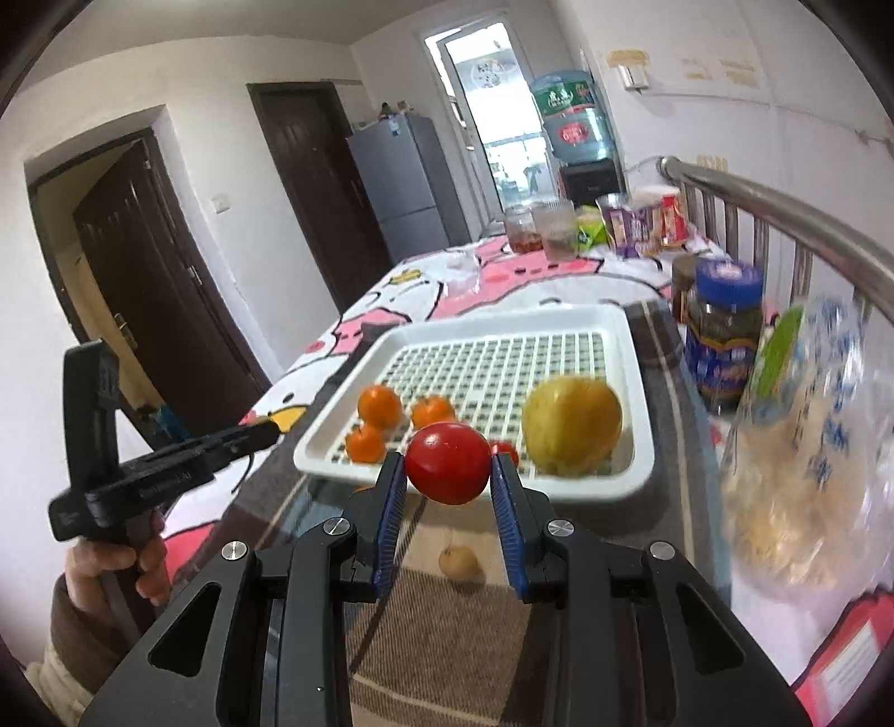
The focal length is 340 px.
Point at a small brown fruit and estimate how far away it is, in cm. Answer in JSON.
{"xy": [459, 561], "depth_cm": 19.2}
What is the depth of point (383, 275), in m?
2.57
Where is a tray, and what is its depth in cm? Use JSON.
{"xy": [622, 360], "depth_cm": 28.4}
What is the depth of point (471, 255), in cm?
76.9
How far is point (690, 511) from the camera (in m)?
0.18
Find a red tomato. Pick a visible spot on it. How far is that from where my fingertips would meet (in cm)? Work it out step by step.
Where the fingertips would meet: at (447, 468), depth ≈ 12.9 cm
Red tomato: at (448, 469), depth ≈ 10.9 cm
Forward = object depth − fingertip depth = 10.9 − 12.9 = -2.0 cm
Right of the fingertips ≈ 0.0 cm
Down from the fingertips ≈ -0.5 cm
Distance = √(forward² + right² + down²) = √((-2.0)² + 0.0² + (-0.5)²) = 2.1 cm
